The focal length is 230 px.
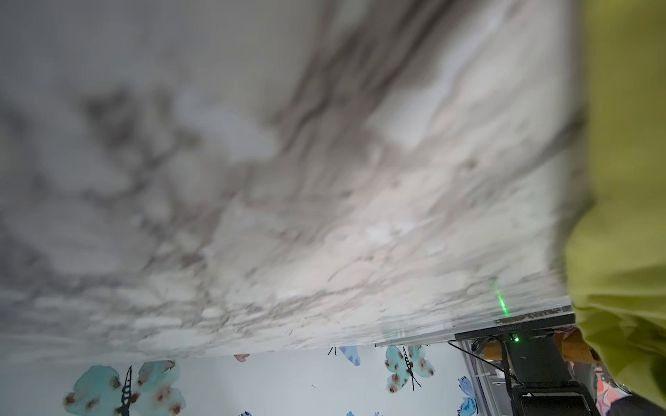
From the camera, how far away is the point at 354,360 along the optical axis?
0.59 meters

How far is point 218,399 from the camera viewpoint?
1.409 feet

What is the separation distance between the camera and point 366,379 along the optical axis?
1.950 feet

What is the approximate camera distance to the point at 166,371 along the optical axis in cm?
40.2

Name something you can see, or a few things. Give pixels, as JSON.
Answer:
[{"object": "cloth", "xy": [626, 216]}]

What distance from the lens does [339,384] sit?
0.55 meters

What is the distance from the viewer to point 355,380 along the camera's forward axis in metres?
0.58

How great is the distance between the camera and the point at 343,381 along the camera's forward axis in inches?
22.00
